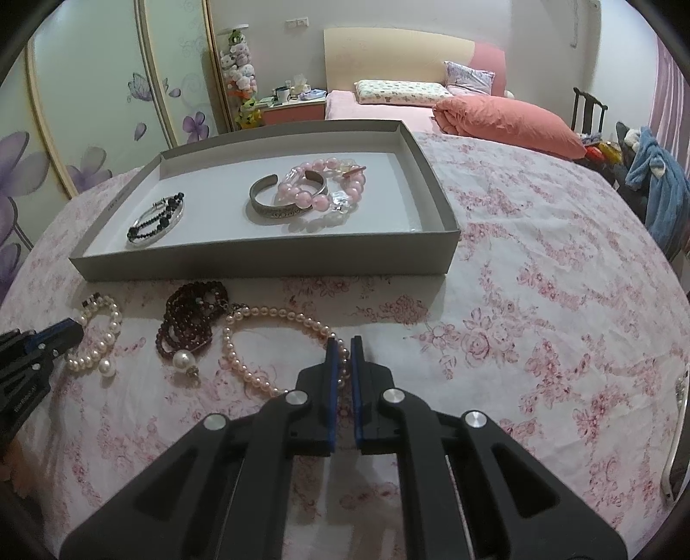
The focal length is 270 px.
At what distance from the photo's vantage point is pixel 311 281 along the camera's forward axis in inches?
6.24

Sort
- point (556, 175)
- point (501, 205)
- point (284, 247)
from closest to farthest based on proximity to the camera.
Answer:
point (284, 247), point (501, 205), point (556, 175)

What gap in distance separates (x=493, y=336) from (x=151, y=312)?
0.217 metres

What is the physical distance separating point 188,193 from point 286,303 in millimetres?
201

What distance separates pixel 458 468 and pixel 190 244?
162 mm

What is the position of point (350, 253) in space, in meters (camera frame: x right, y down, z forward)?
(0.004, -0.015, 0.141)

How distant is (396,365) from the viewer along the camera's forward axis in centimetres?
12.3

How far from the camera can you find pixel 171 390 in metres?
0.115

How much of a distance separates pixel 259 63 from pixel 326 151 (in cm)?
208.4

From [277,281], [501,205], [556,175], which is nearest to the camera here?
[277,281]

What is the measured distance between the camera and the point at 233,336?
137 mm

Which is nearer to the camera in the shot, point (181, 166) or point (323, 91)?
point (181, 166)

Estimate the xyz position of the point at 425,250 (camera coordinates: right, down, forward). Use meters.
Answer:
(0.044, -0.017, 0.139)

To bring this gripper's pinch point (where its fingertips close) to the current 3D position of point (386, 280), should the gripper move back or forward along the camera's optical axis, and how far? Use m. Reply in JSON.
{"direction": "forward", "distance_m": 0.028}

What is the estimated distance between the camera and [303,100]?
5.110ft

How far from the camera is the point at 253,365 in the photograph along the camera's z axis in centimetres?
12.6

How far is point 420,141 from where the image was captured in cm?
30.1

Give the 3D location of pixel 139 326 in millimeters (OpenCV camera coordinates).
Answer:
(-140, 31, 141)

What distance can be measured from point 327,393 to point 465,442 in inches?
1.75

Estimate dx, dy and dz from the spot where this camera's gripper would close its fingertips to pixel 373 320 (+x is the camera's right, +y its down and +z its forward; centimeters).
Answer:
(1.5, -1.6, 1.1)

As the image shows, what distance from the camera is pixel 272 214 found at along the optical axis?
197 mm

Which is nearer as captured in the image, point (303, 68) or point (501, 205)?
point (501, 205)

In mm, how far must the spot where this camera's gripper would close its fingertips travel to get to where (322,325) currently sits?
20

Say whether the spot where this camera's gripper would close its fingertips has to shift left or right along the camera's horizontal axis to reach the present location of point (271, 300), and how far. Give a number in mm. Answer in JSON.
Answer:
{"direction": "left", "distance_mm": 44}

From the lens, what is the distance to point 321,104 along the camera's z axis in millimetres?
1537

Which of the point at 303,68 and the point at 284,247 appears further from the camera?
the point at 303,68

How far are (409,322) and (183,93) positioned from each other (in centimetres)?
191.9
